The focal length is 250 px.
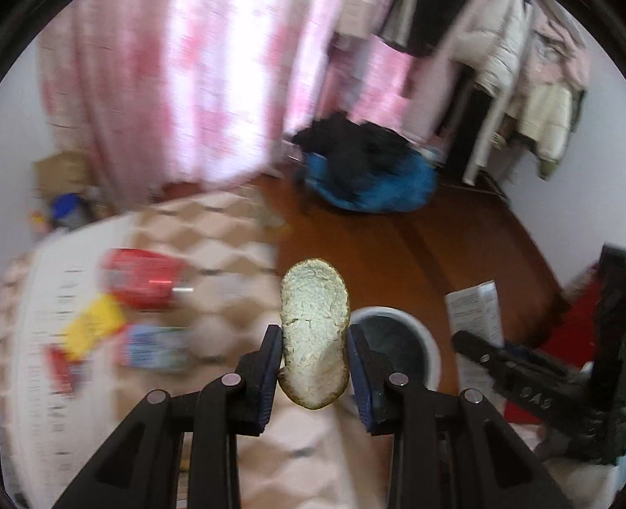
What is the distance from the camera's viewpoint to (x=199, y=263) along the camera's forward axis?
318 millimetres

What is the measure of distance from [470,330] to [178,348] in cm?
28.8

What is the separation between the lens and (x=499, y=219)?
1.340 meters

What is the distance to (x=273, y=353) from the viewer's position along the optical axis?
9.4 centimetres

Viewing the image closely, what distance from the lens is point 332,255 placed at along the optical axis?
0.905 meters

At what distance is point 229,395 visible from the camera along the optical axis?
6.6 centimetres

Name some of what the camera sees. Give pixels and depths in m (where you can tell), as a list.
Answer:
- yellow packet [93,328]
- red wrapper [62,369]
- red can [143,278]: 0.237 m
- desk [212,282]: 0.307 m

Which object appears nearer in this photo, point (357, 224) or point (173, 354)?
point (173, 354)

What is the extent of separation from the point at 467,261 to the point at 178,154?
135.2cm

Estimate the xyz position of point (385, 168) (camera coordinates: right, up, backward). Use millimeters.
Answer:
(270, 324, -887)

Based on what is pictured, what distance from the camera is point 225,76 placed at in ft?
2.051

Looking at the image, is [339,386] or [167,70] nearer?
[339,386]

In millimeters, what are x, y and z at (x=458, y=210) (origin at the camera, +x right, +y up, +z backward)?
(828, 257, -1257)

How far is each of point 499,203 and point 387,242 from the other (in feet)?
3.953

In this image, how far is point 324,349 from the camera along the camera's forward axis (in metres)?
0.110

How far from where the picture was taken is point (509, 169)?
4.031 feet

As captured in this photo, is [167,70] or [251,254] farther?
[167,70]

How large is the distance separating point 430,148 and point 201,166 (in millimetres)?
955
